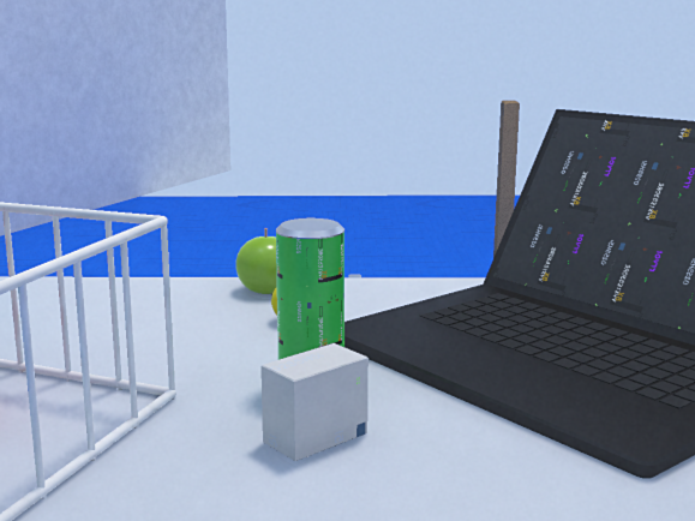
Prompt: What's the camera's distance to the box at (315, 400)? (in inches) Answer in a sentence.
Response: The scene depth at the box at (315, 400) is 23.9 inches.

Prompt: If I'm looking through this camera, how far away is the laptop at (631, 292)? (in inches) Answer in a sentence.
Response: The distance between the camera and the laptop at (631, 292) comes out to 33.5 inches.

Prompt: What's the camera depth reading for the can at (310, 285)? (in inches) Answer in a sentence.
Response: The can at (310, 285) is at a depth of 26.8 inches.

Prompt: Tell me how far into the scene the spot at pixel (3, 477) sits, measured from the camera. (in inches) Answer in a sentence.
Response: The distance between the lens and the spot at pixel (3, 477) is 22.8 inches.

